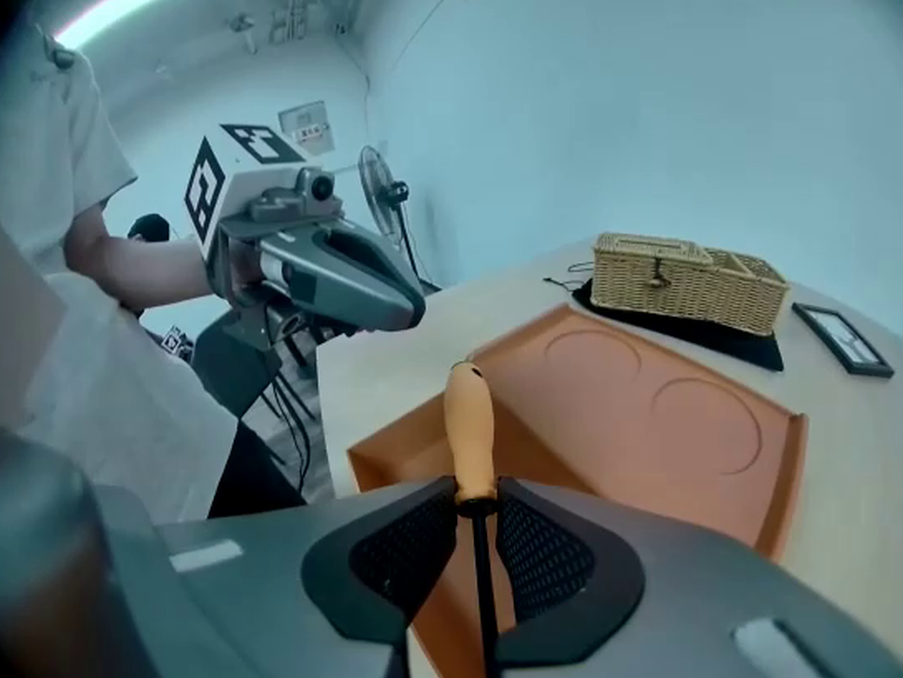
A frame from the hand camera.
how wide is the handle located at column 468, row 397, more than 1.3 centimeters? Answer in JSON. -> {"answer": true}
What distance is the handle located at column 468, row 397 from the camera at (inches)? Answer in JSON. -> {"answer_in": 5.3}
